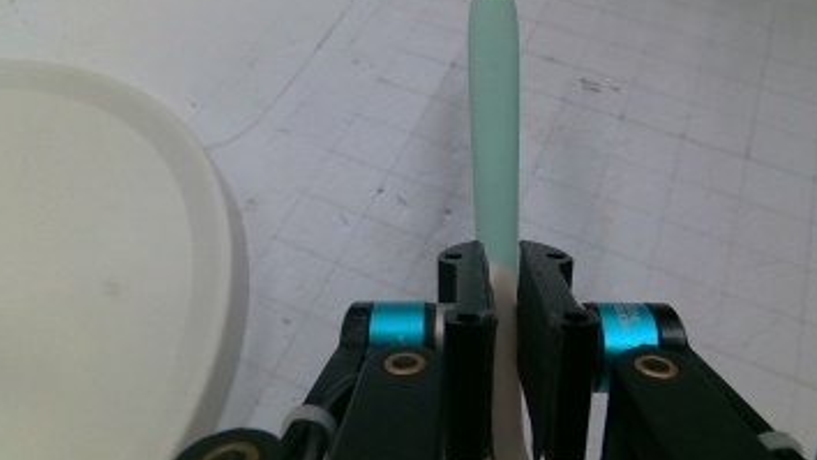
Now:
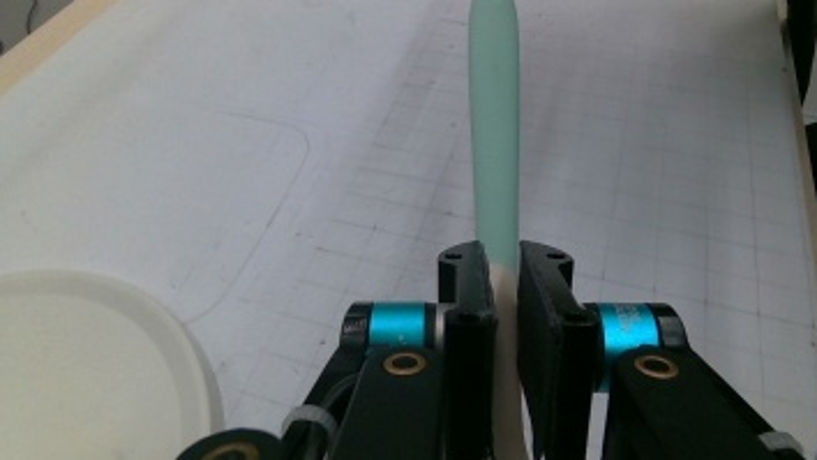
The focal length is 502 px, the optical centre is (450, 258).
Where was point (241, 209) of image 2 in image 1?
[284, 25]
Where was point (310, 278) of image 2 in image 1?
[368, 114]
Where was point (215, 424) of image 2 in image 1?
[238, 272]
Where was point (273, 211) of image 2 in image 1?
[325, 32]
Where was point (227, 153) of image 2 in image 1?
out of view
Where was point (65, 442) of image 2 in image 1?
[45, 266]
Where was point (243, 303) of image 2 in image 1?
[281, 134]
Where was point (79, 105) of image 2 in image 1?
out of view
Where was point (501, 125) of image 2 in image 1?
moved
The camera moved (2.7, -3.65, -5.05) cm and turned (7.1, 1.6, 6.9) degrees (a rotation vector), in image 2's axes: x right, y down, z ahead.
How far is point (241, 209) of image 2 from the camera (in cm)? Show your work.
In image 1: (284, 25)
Lens distortion: small
Corrected for the turn = (284, 25) rotated by (-7.1, -1.6, -6.9) degrees = (254, 116)
Disparity in y = 116 - 209 = -93 px
Pixels from centre = 116 - 258 = -142 px
Depth = (focal length * move down - pixels from centre * move ahead) / disparity = (502 * (-3.65) - (-142) * (-5.05)) / (-93) = (-1832.3 - 717.1) / (-93) = -2549.4 / (-93) = 27.4 cm
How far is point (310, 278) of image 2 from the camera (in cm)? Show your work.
In image 1: (368, 114)
Lens distortion: small
Corrected for the turn = (368, 114) rotated by (-7.1, -1.6, -6.9) degrees = (343, 190)
Disparity in y = 190 - 278 = -88 px
Pixels from centre = 190 - 258 = -68 px
Depth = (focal length * move down - pixels from centre * move ahead) / disparity = (502 * (-3.65) - (-68) * (-5.05)) / (-88) = (-1832.3 - 343.4) / (-88) = -2175.7 / (-88) = 24.7 cm
